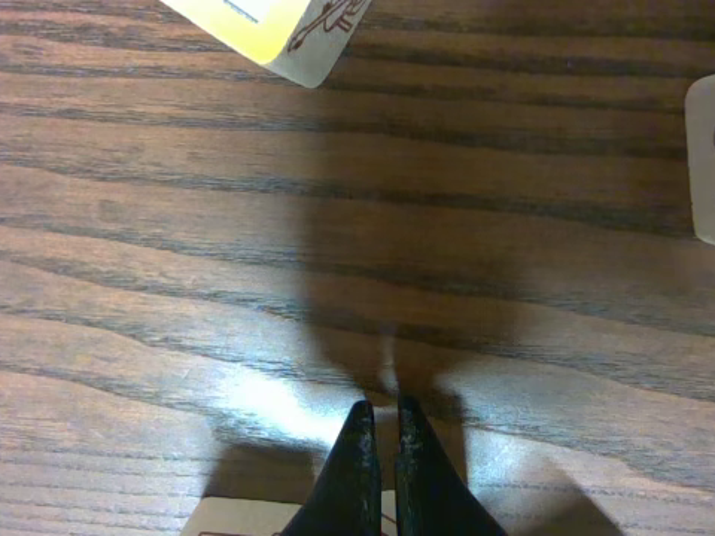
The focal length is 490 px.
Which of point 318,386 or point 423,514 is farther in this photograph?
point 318,386

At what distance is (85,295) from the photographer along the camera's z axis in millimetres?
108

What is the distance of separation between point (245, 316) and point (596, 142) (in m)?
0.08

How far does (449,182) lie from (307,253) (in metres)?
0.03

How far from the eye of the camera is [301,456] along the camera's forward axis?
111 mm

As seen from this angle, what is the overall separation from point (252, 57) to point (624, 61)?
0.07m

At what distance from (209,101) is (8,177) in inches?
1.89

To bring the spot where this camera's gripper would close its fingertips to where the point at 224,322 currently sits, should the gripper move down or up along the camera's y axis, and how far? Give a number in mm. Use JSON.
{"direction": "up", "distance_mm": 23}

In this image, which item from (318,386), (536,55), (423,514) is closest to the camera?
(423,514)

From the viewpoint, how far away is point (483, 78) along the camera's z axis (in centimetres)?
8.7

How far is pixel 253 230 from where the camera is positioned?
0.326ft

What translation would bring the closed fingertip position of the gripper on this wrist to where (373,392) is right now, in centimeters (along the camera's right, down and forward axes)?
(0.1, -0.8, 1.0)

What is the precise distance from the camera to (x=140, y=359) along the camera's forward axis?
0.11 meters

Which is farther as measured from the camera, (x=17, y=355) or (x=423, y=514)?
(x=17, y=355)

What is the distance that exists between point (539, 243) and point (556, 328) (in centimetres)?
1.8

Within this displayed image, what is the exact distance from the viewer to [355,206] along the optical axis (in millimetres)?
95

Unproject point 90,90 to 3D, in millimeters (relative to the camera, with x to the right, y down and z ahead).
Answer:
(-53, -35, 97)

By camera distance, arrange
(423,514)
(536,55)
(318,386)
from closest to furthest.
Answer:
(423,514)
(536,55)
(318,386)

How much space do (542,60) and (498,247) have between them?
35 millimetres

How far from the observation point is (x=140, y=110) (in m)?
0.10

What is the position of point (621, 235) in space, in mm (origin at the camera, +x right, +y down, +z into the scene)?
(50, -6, 90)

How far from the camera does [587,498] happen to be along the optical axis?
104 mm

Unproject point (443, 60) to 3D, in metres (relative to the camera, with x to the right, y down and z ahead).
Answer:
(0.016, -0.038, 0.087)

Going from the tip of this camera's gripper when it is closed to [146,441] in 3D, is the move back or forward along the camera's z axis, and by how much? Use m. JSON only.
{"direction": "forward", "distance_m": 0.020}

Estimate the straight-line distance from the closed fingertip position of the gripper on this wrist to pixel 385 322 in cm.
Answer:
2.4

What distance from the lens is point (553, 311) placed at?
3.75 inches
